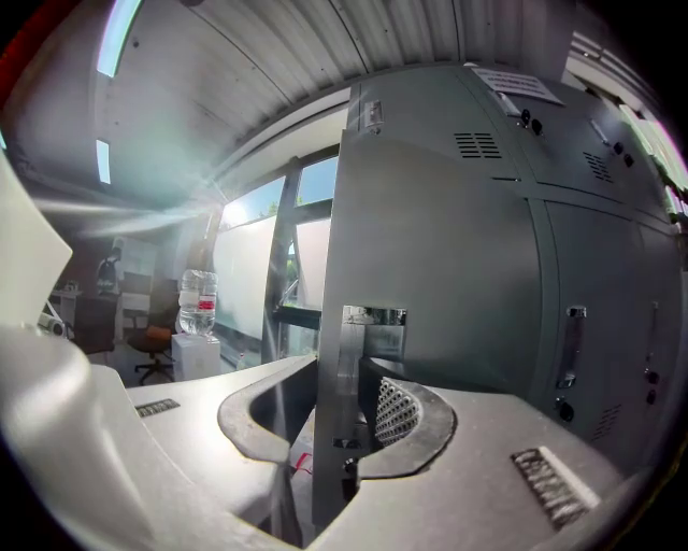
the depth at pixel (285, 333), in m? Tell me briefly.
Answer: Maybe 1.23 meters.
What's the camera's distance to pixel (283, 308), in m? Tell me briefly.
Answer: Pixel (283, 308) sits about 1.21 meters away.
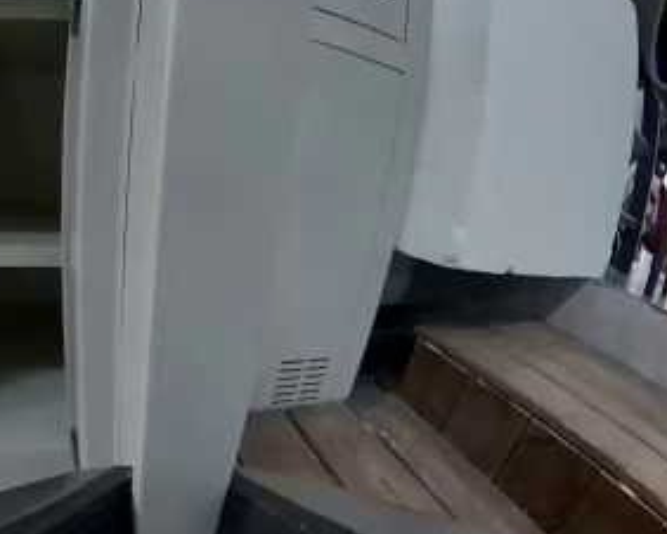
the depth at pixel (377, 88), in m? Tell me briefly.
Answer: Maybe 0.35 meters.
What's the camera's distance to pixel (415, 424), in m? Tell me briefly.
Answer: Pixel (415, 424) sits about 0.45 meters away.
